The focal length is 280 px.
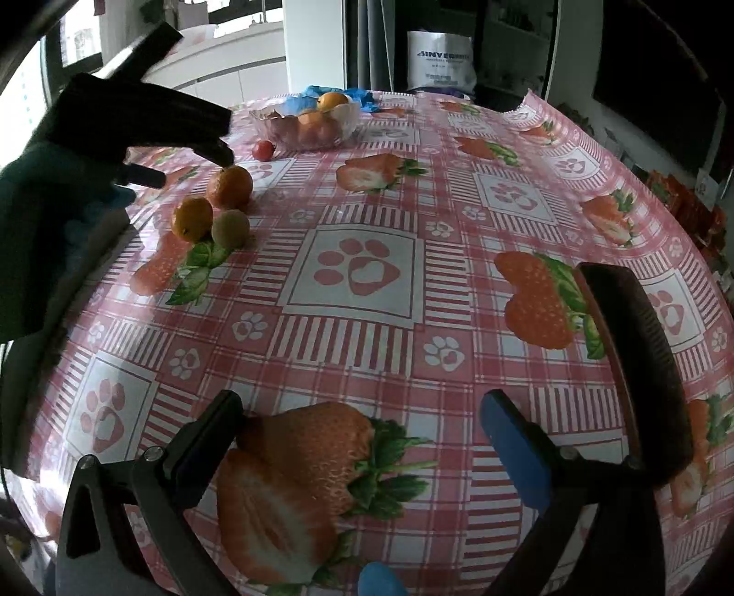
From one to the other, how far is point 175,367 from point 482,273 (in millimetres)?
180

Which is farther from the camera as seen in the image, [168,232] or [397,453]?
[168,232]

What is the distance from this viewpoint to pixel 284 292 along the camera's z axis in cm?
14.9

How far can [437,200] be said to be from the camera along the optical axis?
203 mm

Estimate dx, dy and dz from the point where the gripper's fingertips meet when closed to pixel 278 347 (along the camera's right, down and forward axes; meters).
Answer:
(-0.040, -0.020, 0.000)

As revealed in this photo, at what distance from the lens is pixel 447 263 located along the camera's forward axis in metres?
0.161

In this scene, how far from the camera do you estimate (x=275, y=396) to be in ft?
0.378

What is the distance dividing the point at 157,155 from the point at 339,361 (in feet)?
1.676

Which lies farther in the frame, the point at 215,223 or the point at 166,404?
the point at 215,223

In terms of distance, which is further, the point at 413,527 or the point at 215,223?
the point at 215,223

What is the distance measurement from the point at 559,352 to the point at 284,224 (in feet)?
0.627

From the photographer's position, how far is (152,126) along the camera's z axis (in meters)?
0.102

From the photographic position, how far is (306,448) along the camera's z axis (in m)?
0.101

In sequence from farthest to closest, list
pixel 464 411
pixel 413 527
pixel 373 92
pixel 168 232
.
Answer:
pixel 373 92 > pixel 168 232 > pixel 464 411 > pixel 413 527

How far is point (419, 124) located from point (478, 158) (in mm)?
129

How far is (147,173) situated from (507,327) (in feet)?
1.031

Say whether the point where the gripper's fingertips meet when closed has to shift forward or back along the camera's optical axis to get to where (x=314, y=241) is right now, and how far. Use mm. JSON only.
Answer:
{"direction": "forward", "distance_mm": 43}

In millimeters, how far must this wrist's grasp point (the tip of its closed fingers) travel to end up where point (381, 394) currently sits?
16

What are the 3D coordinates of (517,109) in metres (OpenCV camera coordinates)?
(0.340, -0.439, 0.416)

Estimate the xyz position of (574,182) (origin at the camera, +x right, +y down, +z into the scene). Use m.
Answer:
(0.266, -0.163, 0.245)

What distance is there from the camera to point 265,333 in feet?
0.441

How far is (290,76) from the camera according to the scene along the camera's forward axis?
2.992 feet

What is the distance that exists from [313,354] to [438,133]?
13.43 inches

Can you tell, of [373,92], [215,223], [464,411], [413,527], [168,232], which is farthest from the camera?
[373,92]

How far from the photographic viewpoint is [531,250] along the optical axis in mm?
171

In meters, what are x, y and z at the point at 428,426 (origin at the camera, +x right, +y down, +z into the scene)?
(0.028, 0.046, 0.107)

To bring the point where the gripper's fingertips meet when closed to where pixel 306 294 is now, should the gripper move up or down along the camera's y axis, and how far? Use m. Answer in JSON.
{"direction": "up", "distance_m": 0.047}
